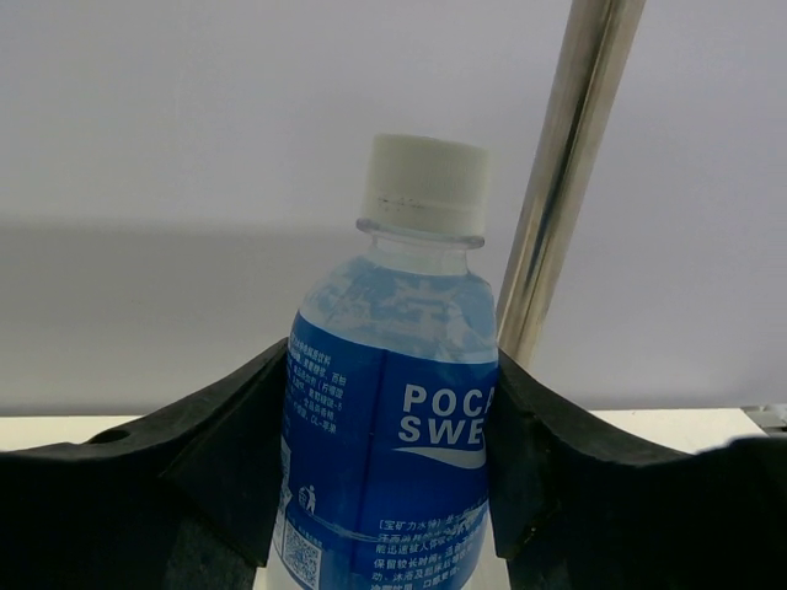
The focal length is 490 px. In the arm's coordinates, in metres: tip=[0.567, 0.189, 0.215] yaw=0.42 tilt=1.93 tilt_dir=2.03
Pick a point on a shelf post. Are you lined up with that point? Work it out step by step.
Shelf post: pixel (572, 172)
Spot straight below the gripper: (386, 352)
Error right in the picture ≈ 0.068 m
Error up in the picture ≈ 0.075 m
Picture right, in the arm's axes = (cos(yaw), sin(yaw)) = (cos(0.42), sin(0.42)) = (0.913, 0.408)
Picture up, in the arm's axes = (-sin(yaw), cos(yaw)) = (-0.408, 0.913)
Move = error right × picture right + error up × picture up = 0.068 × (0.913, 0.408) + 0.075 × (-0.408, 0.913) = (0.031, 0.096) m
Goal = tip + move = (0.567, 0.189) + (0.031, 0.096) = (0.598, 0.285) m
Length of the move = √(0.031² + 0.096²) = 0.101 m
Lined up (within 0.02 m)? 0.101 ≥ 0.02, so no
